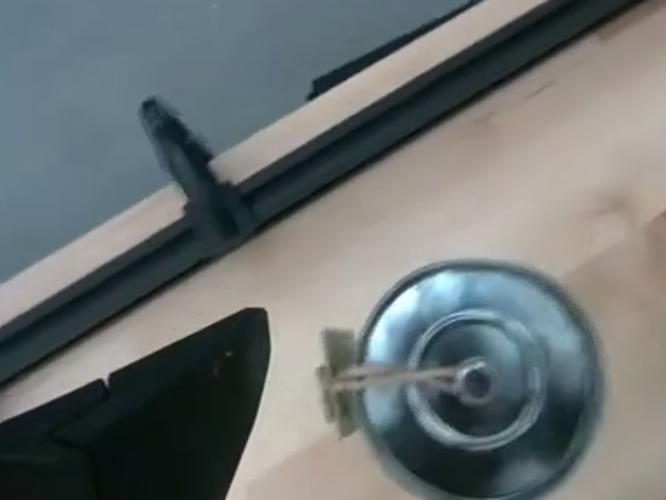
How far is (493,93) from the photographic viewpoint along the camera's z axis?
0.274 meters

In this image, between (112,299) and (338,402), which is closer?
(338,402)

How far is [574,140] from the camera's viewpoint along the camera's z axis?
26.3cm

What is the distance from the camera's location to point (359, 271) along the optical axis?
0.268m

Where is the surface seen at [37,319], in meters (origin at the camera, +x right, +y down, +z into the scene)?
(-0.128, 0.030, 0.273)

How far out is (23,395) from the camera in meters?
0.282

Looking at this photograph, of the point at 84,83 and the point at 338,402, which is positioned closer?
the point at 338,402

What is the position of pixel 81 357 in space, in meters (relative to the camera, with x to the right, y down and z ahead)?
(-0.113, 0.049, 0.281)

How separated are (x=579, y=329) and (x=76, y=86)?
1.314 metres

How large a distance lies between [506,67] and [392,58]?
0.057 m

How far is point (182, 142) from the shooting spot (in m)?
0.260

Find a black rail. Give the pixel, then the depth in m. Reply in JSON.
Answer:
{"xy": [385, 128], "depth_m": 0.262}

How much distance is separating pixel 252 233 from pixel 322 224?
34mm

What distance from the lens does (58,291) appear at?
10.86 inches

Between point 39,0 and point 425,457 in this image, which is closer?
point 425,457

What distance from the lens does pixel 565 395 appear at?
16.0 cm

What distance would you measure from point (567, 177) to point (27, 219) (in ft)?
3.916

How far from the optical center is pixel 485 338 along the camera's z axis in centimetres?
16.6
